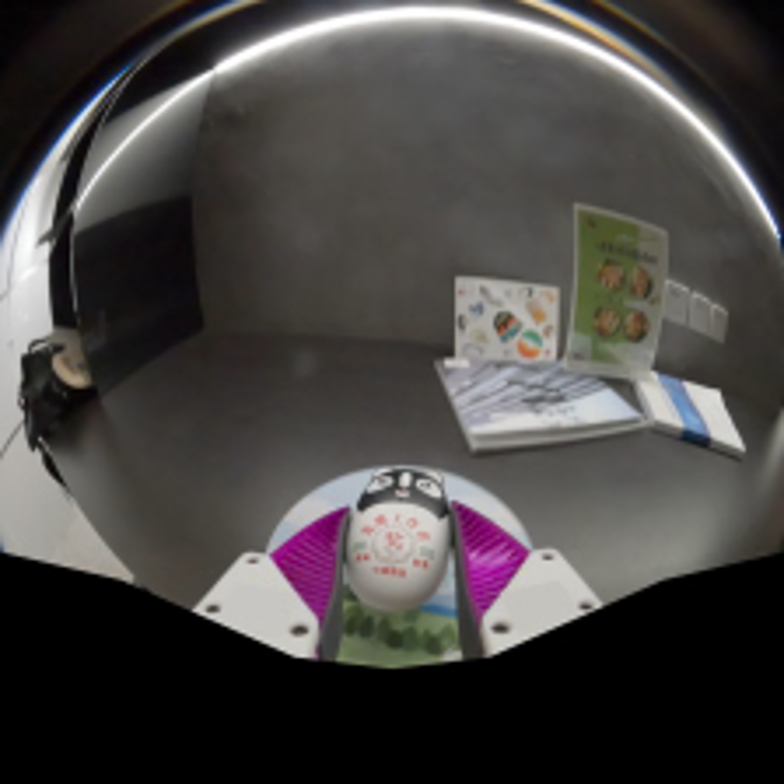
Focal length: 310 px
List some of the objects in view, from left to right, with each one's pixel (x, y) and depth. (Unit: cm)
round picture mat: [428, 635], 15.7 cm
white card with stickers: [495, 320], 53.5 cm
white book: [498, 404], 40.4 cm
green menu sign: [621, 264], 39.1 cm

